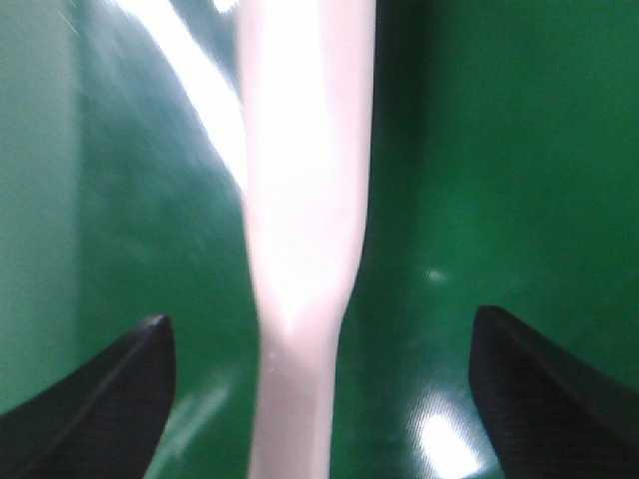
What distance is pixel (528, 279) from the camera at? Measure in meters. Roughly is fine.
0.20 m
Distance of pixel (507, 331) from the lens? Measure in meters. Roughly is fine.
0.11 m
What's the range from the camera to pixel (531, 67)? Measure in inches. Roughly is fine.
8 in
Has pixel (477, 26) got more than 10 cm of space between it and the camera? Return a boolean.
true
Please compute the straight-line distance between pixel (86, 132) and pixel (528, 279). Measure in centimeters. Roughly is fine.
20 cm
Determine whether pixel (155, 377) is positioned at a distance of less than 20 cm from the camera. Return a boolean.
true
